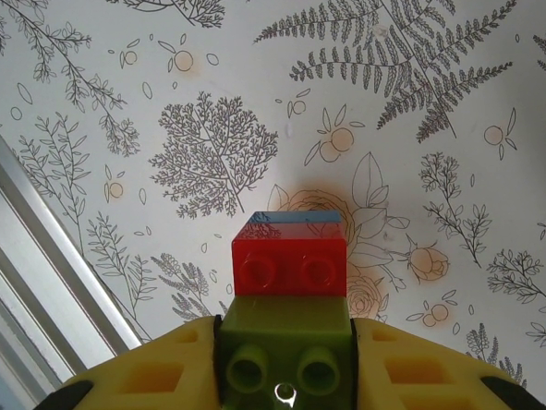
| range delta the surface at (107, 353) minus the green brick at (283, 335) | 4.8 inches. |
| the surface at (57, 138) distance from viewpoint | 7.1 inches. |
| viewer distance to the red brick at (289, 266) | 3.9 inches. |
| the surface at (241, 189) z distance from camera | 6.9 inches. |
